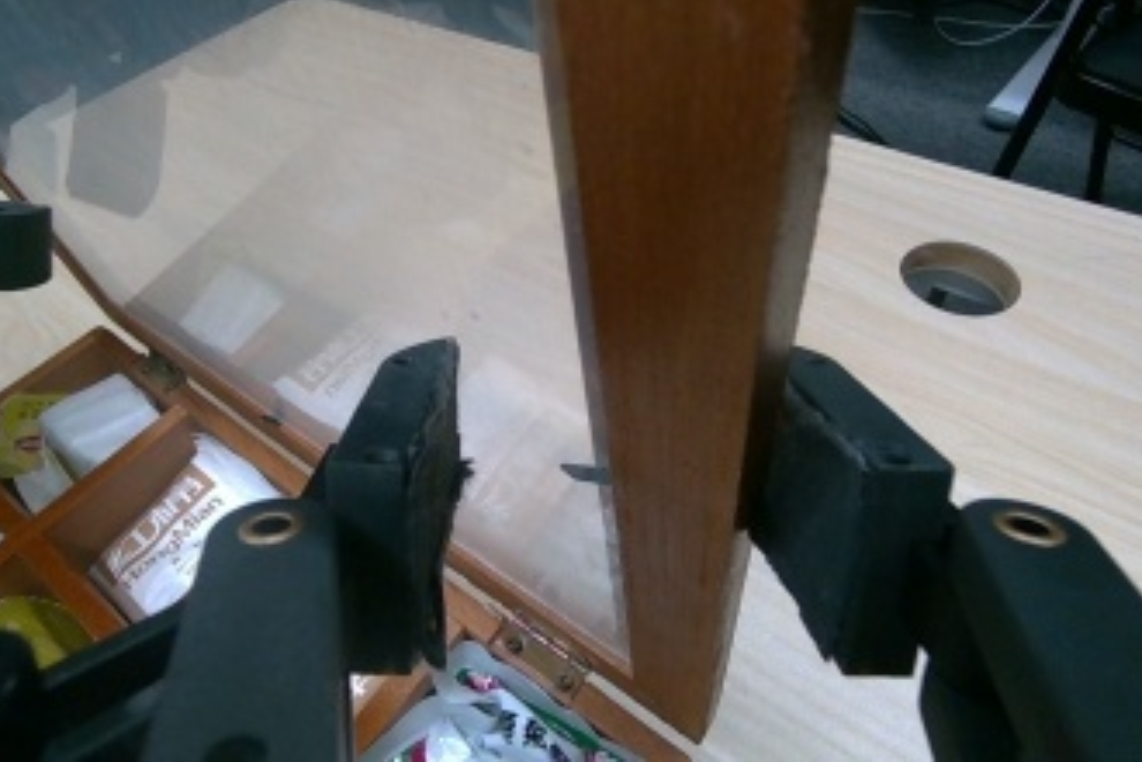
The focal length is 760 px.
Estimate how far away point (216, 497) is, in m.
0.250
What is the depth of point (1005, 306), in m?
0.324
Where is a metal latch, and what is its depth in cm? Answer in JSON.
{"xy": [524, 645], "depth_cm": 19.2}
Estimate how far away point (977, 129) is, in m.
1.422
